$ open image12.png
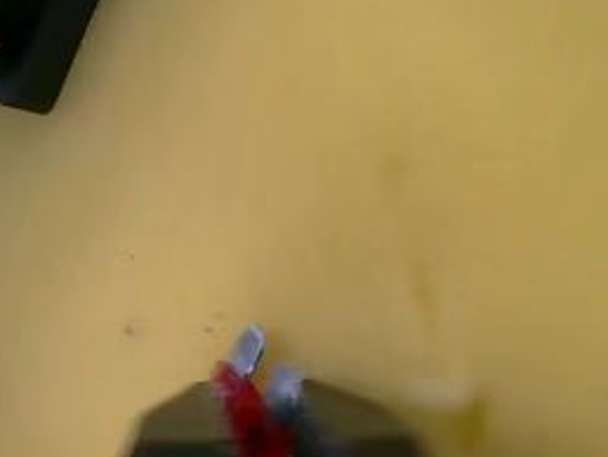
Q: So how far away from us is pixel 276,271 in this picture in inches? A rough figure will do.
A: 4
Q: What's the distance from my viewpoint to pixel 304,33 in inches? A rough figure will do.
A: 4
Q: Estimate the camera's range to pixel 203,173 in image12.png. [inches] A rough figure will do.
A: 5
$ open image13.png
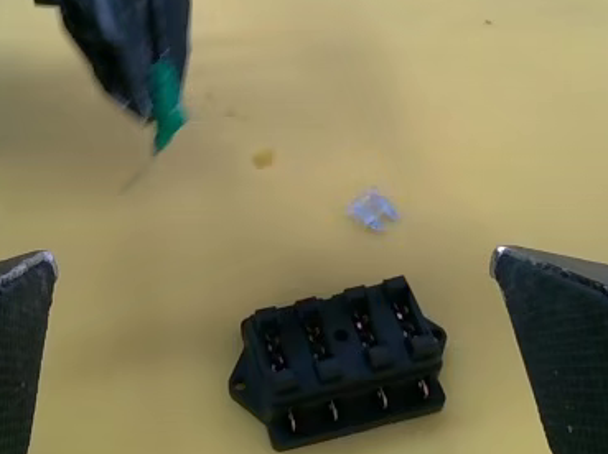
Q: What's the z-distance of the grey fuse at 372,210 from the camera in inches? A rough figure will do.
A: 12
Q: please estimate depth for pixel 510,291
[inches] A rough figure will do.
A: 4
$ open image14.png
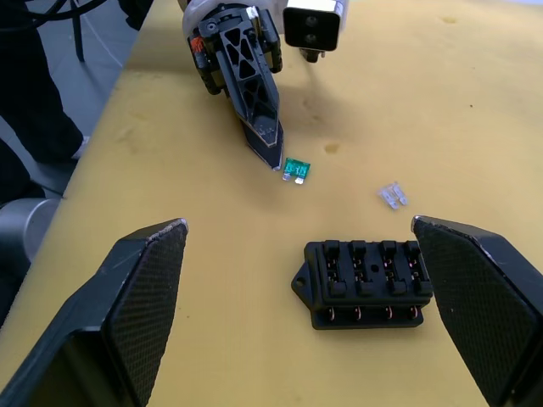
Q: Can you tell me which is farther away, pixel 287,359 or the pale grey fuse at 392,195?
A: pale grey fuse at 392,195
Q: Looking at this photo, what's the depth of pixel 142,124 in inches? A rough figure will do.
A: 10
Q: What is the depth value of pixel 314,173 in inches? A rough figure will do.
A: 10
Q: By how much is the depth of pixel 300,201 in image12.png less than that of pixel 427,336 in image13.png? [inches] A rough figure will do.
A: 5
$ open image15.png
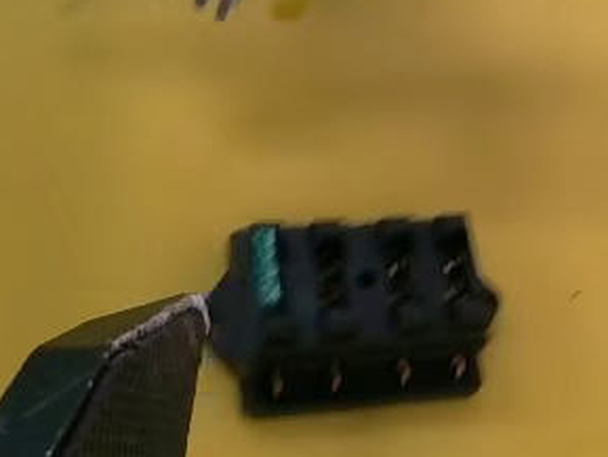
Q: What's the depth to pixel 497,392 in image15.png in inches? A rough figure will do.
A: 9
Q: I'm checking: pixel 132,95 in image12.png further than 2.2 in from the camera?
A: yes
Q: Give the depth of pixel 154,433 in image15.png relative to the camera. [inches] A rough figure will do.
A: 3
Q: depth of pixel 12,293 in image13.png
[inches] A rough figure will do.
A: 3
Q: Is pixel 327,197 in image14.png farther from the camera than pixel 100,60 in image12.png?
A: yes
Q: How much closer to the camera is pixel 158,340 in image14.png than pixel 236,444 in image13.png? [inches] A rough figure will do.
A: 6
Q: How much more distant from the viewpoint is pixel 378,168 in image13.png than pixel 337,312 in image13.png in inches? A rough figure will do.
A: 3
